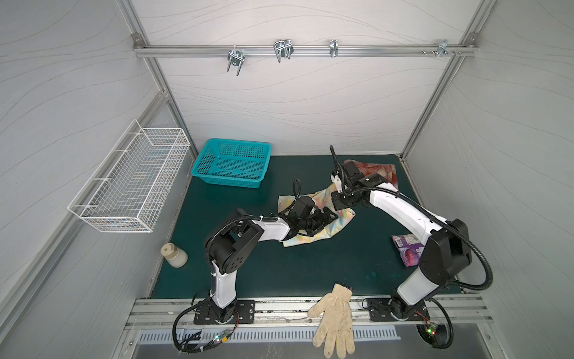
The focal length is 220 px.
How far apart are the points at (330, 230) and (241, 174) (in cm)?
55.1
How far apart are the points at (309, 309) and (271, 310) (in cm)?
13.3
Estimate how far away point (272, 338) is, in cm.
71.0
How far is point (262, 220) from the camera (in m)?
0.57
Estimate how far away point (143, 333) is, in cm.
71.3
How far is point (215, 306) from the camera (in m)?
0.63
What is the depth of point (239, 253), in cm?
48.7
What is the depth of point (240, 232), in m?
0.56
